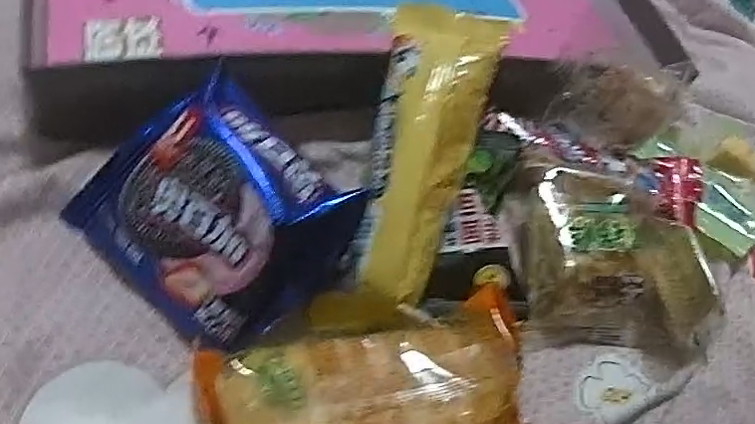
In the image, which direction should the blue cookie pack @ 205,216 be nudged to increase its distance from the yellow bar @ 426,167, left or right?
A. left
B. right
A
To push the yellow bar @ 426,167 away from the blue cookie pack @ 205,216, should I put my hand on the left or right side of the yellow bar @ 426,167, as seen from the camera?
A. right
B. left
B
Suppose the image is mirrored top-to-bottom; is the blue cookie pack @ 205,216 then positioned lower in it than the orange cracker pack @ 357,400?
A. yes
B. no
A
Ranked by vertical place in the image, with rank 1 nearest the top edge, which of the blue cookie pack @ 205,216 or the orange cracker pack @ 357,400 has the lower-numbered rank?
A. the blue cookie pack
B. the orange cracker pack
A
